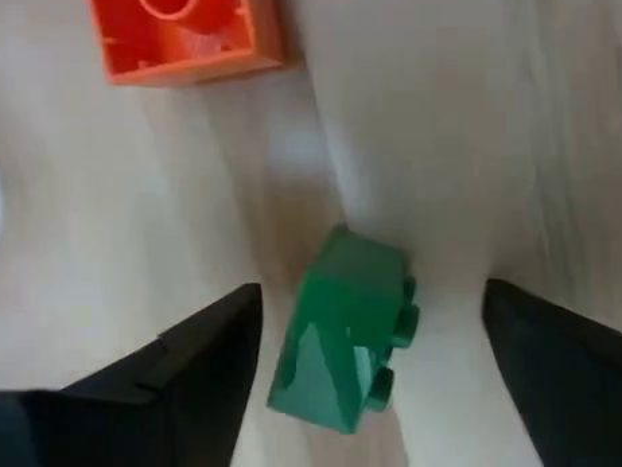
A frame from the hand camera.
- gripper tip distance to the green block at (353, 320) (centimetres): 3.0
